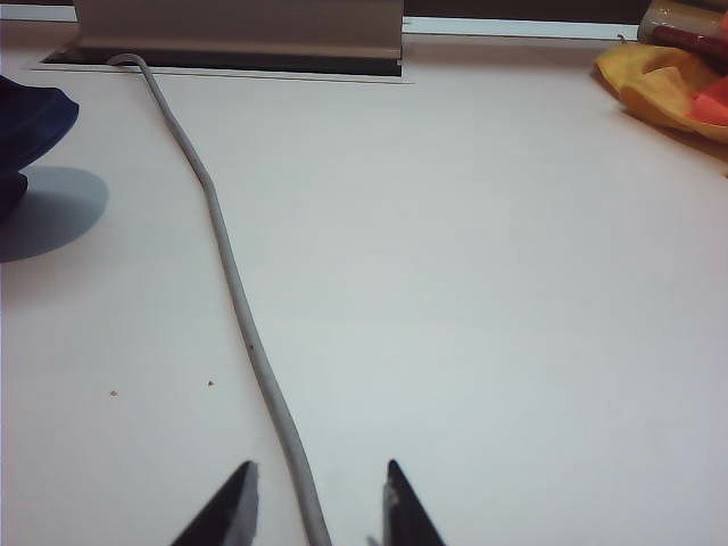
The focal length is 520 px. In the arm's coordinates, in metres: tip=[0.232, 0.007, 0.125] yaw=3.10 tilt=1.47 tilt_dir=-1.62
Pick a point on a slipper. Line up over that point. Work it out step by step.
Slipper: pixel (29, 114)
Going straight down, the gripper lands: below the image
Offset right in the image ≈ -0.172 m
Offset up in the image ≈ 0.207 m
Image right, in the arm's axes = (cos(yaw), sin(yaw)) = (cos(3.10), sin(3.10)) = (-0.999, 0.042)
Image up, in the arm's axes = (-sin(yaw), cos(yaw)) = (-0.042, -0.999)
Move = offset right · image right + offset up · image up = -0.172 · (-0.999, 0.042) + 0.207 · (-0.042, -0.999) = (0.163, -0.214) m
Target = tip + move = (0.232, 0.007) + (0.163, -0.214) = (0.395, -0.207) m
Length of the move = √(0.163² + (-0.214)²) = 0.269 m
Lined up already (within 0.02 m)? 0.269 ≥ 0.02, so no
